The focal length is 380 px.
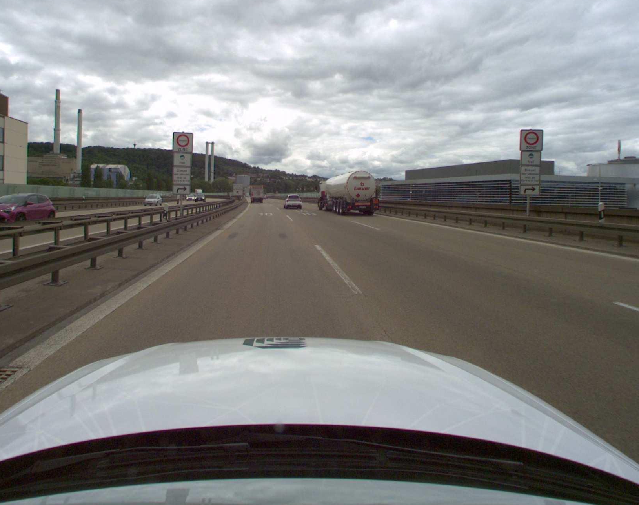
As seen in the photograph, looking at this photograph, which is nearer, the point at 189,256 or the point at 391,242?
the point at 189,256

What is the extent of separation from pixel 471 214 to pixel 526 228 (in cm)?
333

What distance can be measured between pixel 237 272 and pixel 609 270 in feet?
24.8

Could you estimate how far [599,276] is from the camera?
318 inches

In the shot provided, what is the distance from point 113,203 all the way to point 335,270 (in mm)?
41321

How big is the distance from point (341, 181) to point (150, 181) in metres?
18.0

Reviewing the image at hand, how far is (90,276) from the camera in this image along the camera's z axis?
6471mm

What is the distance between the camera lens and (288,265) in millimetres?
8806

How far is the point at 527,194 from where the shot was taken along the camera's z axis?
1633 centimetres

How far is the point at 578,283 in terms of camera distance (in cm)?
741

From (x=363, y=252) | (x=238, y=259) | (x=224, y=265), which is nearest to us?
(x=224, y=265)

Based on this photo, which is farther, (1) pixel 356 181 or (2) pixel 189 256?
(1) pixel 356 181

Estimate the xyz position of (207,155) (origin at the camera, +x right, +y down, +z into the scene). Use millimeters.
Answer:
(-4818, -4027, 15329)

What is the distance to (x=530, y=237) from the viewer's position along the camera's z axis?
46.8 feet

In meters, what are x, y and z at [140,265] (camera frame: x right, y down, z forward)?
(-3.87, 0.28, 7.86)

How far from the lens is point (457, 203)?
894 inches

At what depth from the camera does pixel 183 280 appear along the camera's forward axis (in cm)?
690

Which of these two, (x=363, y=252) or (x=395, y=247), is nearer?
(x=363, y=252)

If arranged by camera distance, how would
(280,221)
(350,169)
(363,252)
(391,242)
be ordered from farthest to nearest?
(350,169) > (280,221) > (391,242) > (363,252)

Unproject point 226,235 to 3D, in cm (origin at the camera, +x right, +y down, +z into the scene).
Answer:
(-375, -66, 1491)

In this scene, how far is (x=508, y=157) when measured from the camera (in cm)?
1632

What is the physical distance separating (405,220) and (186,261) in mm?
17868

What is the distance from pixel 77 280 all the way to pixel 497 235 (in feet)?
46.6
